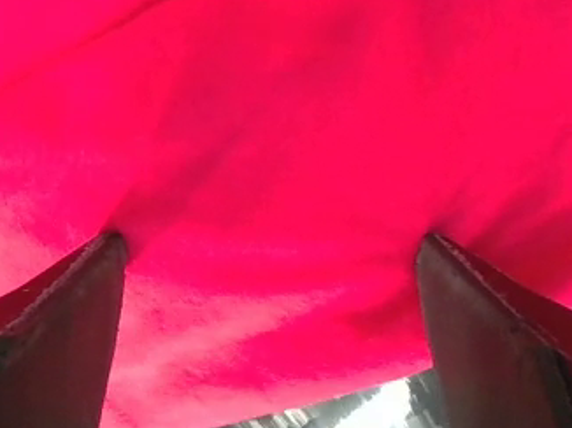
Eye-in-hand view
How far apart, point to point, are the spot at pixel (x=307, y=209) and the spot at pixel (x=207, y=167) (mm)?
~22 mm
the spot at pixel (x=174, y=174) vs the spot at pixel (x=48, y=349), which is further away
I think the spot at pixel (x=174, y=174).
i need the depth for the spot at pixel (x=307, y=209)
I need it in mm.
That's 140 mm.
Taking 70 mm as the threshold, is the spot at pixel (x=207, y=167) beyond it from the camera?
yes
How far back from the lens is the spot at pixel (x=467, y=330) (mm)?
It's roughly 118 mm from the lens.
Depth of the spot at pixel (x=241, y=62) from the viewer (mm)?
123 mm.
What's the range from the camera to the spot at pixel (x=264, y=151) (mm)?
The spot at pixel (x=264, y=151) sits about 134 mm away.
